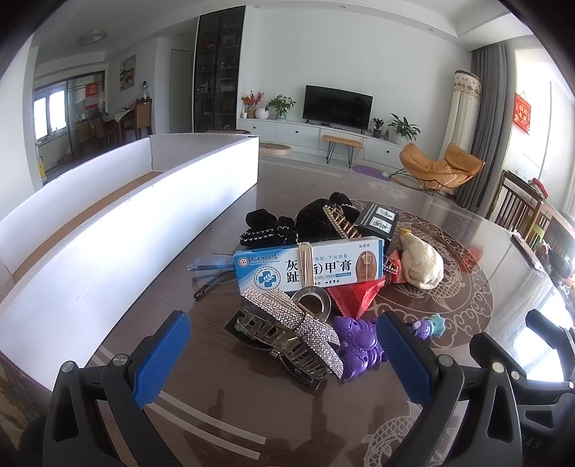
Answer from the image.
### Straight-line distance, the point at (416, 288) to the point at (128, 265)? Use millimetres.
That's roughly 330 millimetres.

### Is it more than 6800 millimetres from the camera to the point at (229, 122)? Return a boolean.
false

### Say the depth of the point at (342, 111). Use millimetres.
About 2381 millimetres from the camera.

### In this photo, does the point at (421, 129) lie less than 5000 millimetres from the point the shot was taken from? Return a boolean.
true

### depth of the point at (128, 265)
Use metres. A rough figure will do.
That's 0.18 metres.

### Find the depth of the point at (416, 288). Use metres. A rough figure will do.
Its depth is about 0.24 metres.

